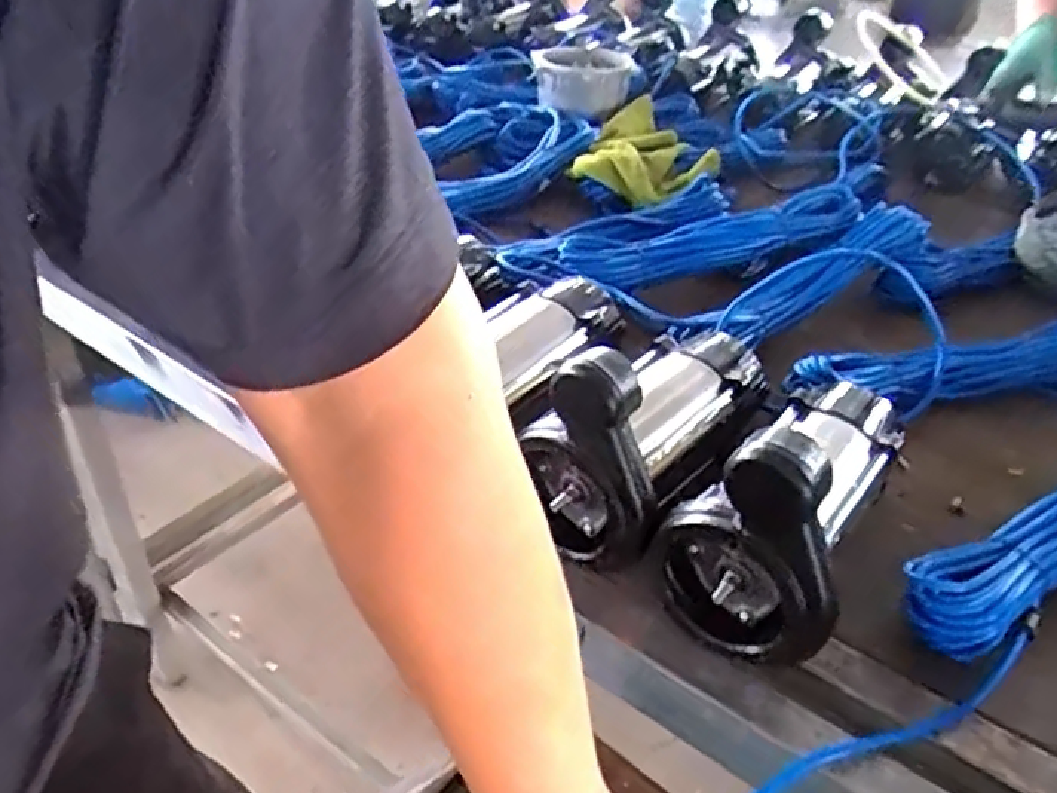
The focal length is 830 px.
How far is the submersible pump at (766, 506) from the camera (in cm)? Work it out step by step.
Endpoints: (847, 381), (743, 660)
Real size ≈ 21.3 cm
Size in the image = √((847 - 743)² + (660 - 381)²) = 298 px
Distance from the camera = focal length × real size / size in the image = 830 × 21.3 / 298 = 59.3 cm
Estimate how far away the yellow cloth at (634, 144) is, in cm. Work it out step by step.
Endpoints: (627, 104), (716, 175)
Real size ≈ 15.9 cm
Size in the image = √((716 - 627)² + (175 - 104)²) = 114 px
Distance from the camera = focal length × real size / size in the image = 830 × 15.9 / 114 = 115.8 cm
